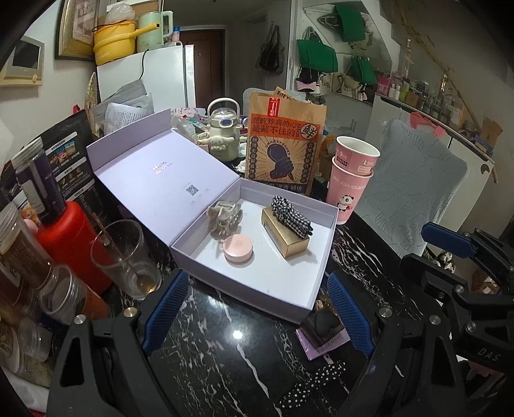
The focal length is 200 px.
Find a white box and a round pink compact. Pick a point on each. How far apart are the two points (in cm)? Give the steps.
White box: at (145, 162), depth ≈ 33.5 cm
Round pink compact: at (238, 248), depth ≈ 32.5 cm
Difference in the image plane ≈ 24.7 cm
Depth difference = 33.5 - 32.5 = 1.0 cm
Distance = sqrt(difference in the image plane^2 + depth difference^2) = sqrt(24.7^2 + 1.0^2) = 24.7 cm
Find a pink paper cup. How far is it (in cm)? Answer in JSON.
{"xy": [356, 155], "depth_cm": 29.3}
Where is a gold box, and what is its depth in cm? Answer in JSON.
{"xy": [288, 243], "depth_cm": 31.4}
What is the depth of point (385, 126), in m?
1.244
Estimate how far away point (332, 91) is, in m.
1.880
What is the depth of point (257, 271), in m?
0.318
